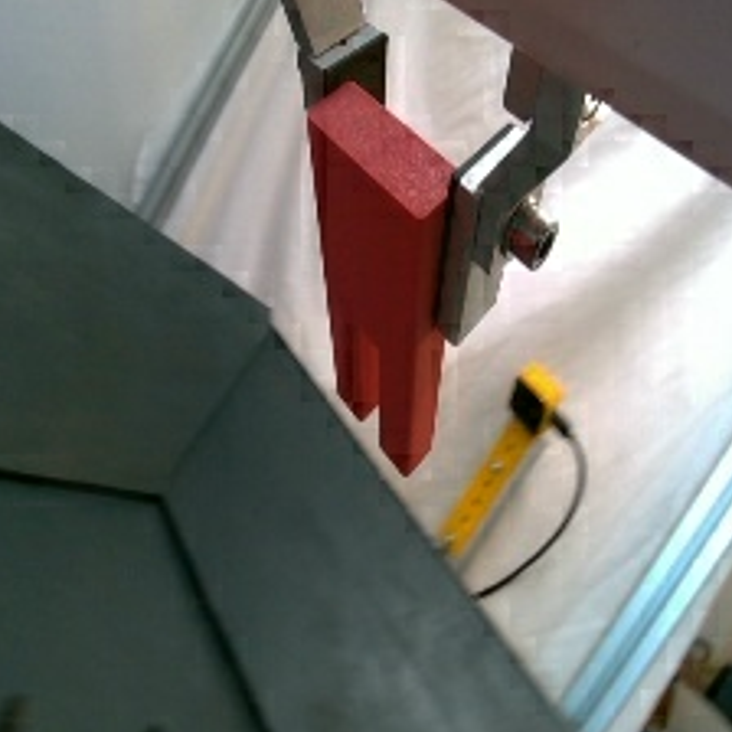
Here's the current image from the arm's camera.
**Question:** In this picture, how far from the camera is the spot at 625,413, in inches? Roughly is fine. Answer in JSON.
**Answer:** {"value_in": 22}

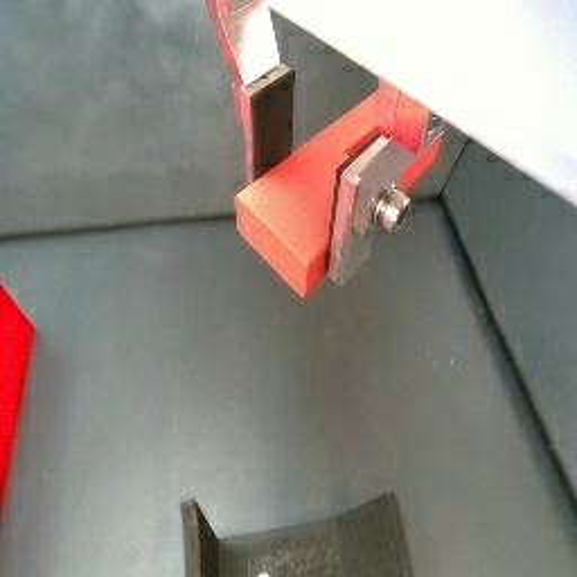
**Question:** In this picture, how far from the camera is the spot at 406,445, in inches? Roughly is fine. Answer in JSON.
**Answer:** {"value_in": 9}

